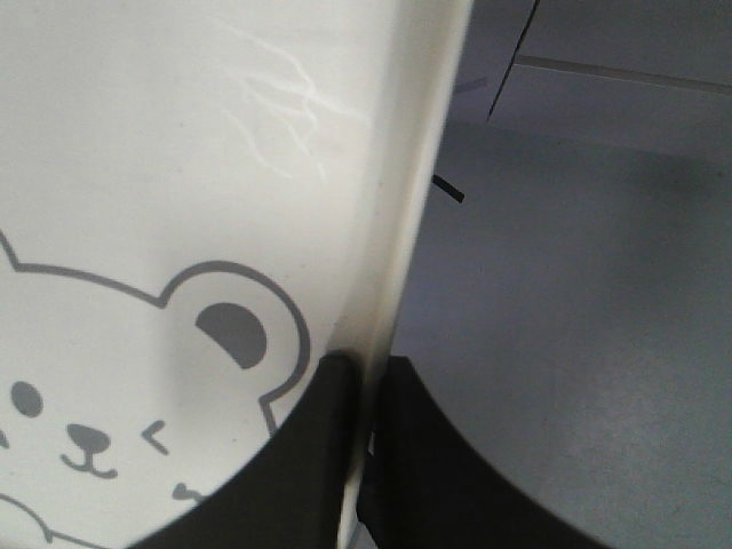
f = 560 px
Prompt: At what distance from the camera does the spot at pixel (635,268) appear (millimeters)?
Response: 1014 mm.

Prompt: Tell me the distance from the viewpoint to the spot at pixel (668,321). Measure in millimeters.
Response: 1006 mm.

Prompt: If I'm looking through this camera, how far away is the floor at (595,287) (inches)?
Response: 40.2 in.

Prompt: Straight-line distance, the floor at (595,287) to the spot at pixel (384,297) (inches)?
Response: 38.9 in.

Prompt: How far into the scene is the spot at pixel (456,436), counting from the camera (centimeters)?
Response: 8.6 cm.

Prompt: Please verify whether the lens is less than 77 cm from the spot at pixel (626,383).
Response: No.

